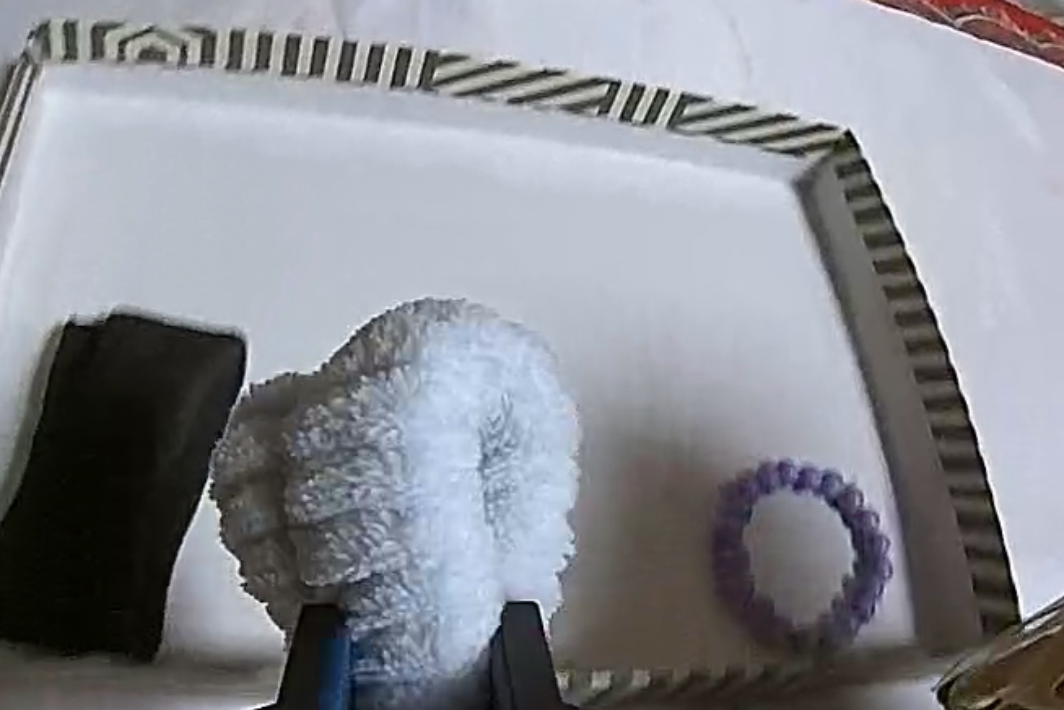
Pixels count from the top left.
The striped tray at pixel (220,176) is the destination. Which way should the white fluffy scrunchie be pushed: left or right? Left
Using the wrist camera's axes, express the position of the black pouch at pixel (139,396) relative to the white fluffy scrunchie at pixel (401,486) as left/right, up/down and forward/back distances. Left 3.0 in / up 0.3 in / forward 6.0 in
The white fluffy scrunchie is fixed in place. Closer to the camera or farther from it: which way does the striped tray at pixel (220,176) have to go to reach it? Closer
Is the black pouch narrow enough to fit between gripper fingers that open to 3.6 in? Yes
To drag the white fluffy scrunchie across to the striped tray at pixel (220,176), does it go up or down in the image? Up
